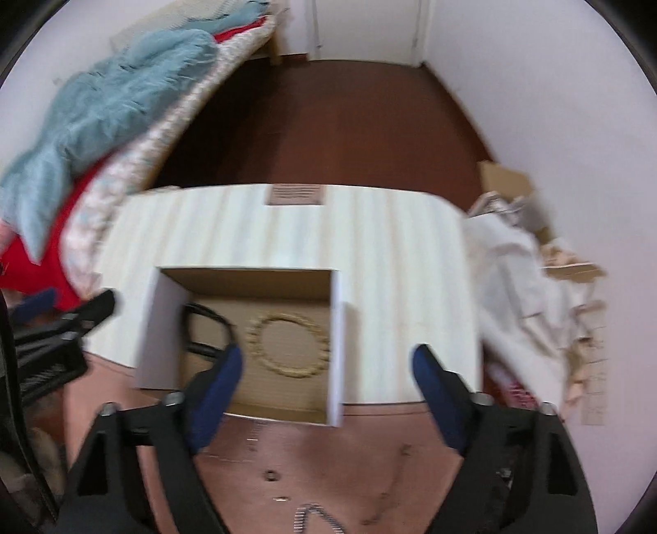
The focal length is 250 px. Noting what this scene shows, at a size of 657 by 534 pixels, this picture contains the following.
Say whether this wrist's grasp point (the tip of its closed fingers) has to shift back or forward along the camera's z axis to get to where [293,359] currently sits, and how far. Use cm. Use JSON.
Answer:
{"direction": "forward", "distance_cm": 10.9}

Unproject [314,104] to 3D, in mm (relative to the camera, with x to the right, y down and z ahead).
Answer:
(-66, -970, 1172)

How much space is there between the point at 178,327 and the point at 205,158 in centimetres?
107.1

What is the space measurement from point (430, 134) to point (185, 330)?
51.86 inches

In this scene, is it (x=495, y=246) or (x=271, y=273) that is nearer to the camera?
(x=271, y=273)

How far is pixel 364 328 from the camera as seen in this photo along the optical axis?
251 mm

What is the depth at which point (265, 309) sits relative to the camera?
259 mm

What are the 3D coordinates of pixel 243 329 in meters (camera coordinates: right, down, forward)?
(-0.087, 0.053, 0.252)

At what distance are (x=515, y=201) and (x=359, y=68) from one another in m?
1.623

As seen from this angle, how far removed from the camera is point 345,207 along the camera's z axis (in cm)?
31.0

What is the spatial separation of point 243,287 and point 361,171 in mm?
852

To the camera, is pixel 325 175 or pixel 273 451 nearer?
pixel 273 451

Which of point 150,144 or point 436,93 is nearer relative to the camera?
point 150,144

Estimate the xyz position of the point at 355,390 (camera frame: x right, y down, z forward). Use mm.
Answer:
(28, 108, 227)

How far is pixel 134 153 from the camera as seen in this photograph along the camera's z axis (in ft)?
1.334

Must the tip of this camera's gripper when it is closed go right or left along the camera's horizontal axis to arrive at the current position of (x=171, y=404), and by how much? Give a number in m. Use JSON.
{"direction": "left", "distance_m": 0.054}

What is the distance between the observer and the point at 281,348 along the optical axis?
0.242 metres

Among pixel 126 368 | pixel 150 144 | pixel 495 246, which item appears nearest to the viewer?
pixel 126 368

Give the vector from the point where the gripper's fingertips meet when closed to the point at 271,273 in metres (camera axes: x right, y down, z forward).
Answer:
(-0.047, -0.041, 0.078)

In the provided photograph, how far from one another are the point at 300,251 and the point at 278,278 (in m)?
0.080

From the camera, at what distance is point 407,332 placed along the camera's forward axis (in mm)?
248

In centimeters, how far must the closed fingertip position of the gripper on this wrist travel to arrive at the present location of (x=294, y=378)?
12.4

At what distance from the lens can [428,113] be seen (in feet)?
3.760

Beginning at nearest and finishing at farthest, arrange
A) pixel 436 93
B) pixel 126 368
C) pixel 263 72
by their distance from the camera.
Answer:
pixel 126 368
pixel 436 93
pixel 263 72

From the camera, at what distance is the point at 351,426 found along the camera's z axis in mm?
213

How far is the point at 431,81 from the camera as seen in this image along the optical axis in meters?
1.370

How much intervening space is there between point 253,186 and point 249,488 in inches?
14.81
